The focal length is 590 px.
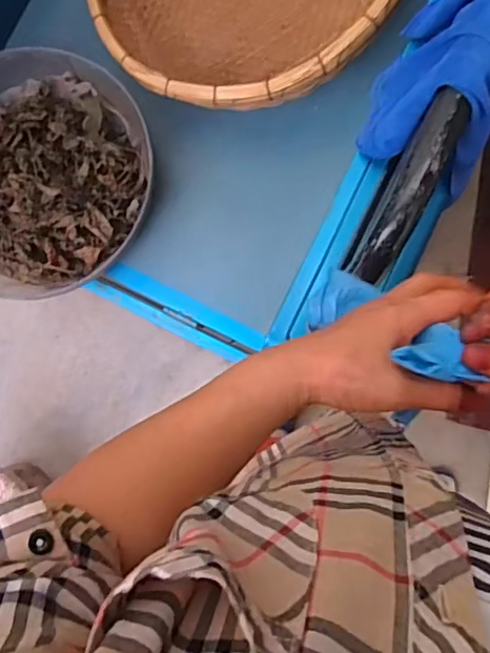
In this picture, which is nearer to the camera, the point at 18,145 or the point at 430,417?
the point at 18,145

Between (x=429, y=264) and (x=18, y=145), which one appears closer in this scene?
(x=18, y=145)

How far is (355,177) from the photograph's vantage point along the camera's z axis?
707mm

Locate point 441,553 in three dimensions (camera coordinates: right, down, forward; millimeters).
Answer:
(81, 93, 263)

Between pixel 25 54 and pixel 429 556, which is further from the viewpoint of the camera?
pixel 25 54

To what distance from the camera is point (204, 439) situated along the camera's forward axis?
0.35 m

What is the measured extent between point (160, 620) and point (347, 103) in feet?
2.94

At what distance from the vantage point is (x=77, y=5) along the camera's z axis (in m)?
0.99

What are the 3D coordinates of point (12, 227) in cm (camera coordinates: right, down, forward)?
(-37.5, -16.0, 90.5)

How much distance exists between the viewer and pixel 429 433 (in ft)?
4.16

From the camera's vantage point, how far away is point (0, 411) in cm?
132.0

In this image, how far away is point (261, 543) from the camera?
0.878 feet

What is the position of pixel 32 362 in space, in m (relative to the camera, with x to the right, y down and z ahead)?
(-0.479, 0.077, 1.295)

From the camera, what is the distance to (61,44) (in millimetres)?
983

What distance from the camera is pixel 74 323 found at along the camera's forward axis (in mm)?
1333

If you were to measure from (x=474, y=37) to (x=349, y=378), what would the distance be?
34.3cm

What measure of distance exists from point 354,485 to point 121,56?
0.78m

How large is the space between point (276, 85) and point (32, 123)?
40.9 cm

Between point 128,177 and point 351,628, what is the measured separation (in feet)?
2.60

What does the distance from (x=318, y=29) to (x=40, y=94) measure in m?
0.46

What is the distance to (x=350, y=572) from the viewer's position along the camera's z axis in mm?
245

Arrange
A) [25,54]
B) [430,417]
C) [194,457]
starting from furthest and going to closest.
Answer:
[430,417]
[25,54]
[194,457]

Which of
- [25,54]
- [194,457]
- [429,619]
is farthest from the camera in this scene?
[25,54]
